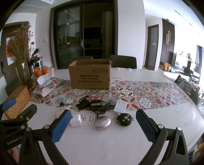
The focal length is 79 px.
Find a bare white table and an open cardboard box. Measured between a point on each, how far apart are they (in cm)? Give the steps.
Bare white table: at (102, 146), depth ≈ 19.8 cm
Open cardboard box: at (90, 75), depth ≈ 41.4 cm
Difference in the image plane ≈ 26.2 cm
Depth difference = 41.4 − 19.8 = 21.6 cm
Total distance = √(difference in the image plane² + depth difference²) = √(26.2² + 21.6²) = 34.0 cm
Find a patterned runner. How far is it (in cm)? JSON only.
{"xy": [140, 94], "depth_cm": 42.6}
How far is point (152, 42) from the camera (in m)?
2.756
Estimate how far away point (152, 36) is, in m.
2.551
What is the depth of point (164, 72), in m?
1.951
